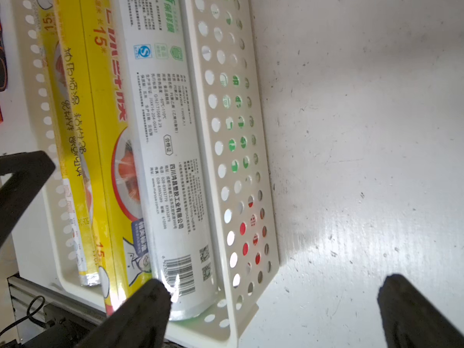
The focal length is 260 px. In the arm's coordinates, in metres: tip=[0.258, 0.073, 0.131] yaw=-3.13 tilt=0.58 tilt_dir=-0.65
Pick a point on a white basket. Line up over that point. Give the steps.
White basket: at (238, 194)
Going straight down, the gripper lands at: (340, 199)
Offset right in the image ≈ -0.062 m
Offset up in the image ≈ 0.009 m
Image right, in the arm's axes = (cos(yaw), sin(yaw)) = (cos(-3.13), sin(-3.13)) = (-1.000, -0.012)
Image up, in the arm's axes = (-sin(yaw), cos(yaw)) = (0.012, -1.000)
Move = offset right × image right + offset up × image up = -0.062 × (-1.000, -0.012) + 0.009 × (0.012, -1.000) = (0.062, -0.008) m
Target = tip + move = (0.258, 0.073) + (0.062, -0.008) = (0.320, 0.065) m
Length of the move = √(0.062² + (-0.008)²) = 0.063 m
Lined up already (within 0.02 m)? 0.063 ≥ 0.02, so no
